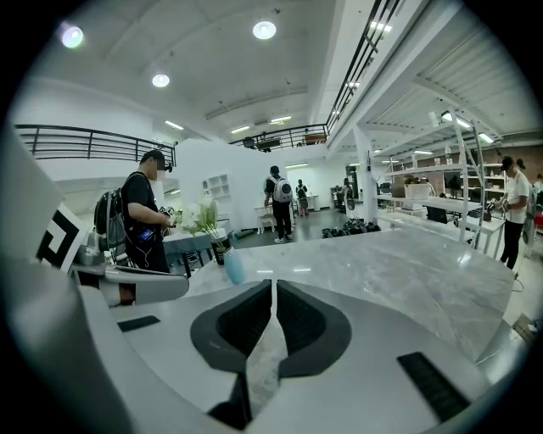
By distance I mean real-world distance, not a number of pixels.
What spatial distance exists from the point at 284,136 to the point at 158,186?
497.2cm

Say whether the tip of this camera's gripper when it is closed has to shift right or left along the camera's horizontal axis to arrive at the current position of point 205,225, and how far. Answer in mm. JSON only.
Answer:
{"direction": "left", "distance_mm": 197}

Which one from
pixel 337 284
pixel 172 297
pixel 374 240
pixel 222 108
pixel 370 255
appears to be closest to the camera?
pixel 172 297

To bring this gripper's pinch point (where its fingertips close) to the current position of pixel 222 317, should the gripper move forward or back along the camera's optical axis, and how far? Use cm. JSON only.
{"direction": "back", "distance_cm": 4.8}

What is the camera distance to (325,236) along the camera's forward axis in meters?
2.43

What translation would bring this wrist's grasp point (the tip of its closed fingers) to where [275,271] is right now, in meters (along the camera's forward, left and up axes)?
(0.338, -0.009, -0.138)

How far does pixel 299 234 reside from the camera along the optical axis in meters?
3.08

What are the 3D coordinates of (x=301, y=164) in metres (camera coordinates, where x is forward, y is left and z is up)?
(5.012, -1.113, 2.238)

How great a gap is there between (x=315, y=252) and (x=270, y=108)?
611.4 centimetres

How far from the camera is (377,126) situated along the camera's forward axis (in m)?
2.29

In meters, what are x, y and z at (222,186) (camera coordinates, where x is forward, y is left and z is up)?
(3.616, 1.554, 0.983)

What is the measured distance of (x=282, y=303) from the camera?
9.4cm

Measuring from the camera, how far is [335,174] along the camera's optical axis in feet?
16.05

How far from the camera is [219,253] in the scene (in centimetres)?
53.7

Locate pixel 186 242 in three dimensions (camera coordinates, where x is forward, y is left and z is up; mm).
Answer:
(1171, 921, -250)

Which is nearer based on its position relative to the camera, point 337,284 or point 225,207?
point 337,284

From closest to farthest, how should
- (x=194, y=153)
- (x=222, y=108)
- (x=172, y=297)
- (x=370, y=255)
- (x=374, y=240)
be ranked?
(x=172, y=297)
(x=370, y=255)
(x=374, y=240)
(x=194, y=153)
(x=222, y=108)

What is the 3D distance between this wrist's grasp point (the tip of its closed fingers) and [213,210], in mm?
323

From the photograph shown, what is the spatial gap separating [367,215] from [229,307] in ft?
10.41

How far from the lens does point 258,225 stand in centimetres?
360.0

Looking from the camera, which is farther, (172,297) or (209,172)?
(209,172)

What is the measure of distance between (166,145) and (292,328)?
575.1 centimetres

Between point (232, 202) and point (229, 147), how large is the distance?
66.73 inches

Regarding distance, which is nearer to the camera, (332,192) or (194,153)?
(194,153)

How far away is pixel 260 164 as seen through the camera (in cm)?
356.8

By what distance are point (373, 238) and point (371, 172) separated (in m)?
2.58

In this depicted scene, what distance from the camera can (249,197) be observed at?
3.67 metres
